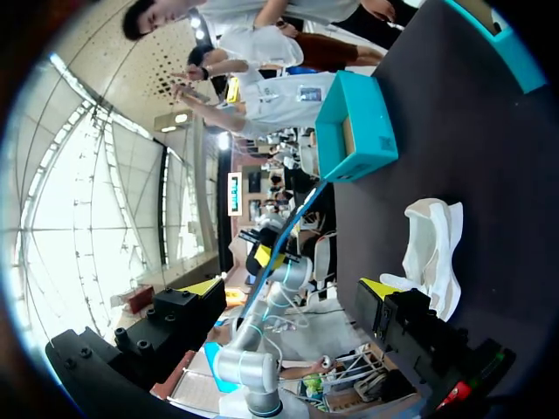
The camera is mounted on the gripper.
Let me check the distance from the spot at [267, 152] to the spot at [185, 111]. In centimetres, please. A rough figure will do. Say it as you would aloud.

three hundred seventy-six centimetres

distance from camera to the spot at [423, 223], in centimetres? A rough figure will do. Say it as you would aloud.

twenty-seven centimetres

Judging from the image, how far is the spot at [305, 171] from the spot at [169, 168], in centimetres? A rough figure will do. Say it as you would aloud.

six hundred thirteen centimetres

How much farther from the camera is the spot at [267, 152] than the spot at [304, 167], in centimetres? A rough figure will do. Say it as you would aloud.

four hundred eighty-nine centimetres

